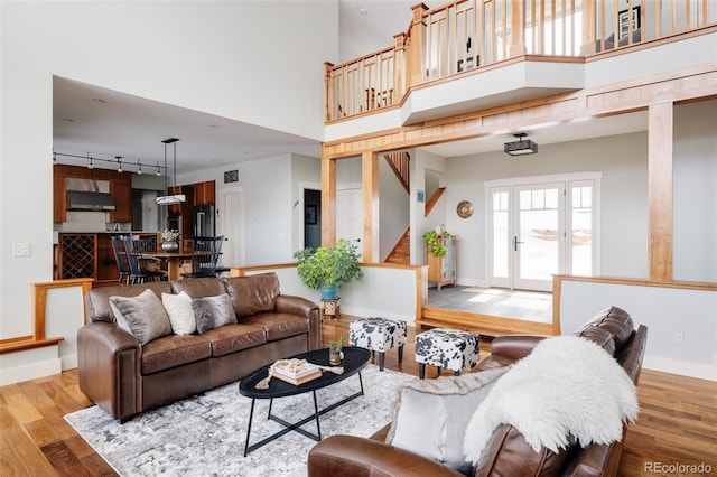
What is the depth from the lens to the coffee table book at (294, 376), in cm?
234.6
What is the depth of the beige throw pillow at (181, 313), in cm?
318.0
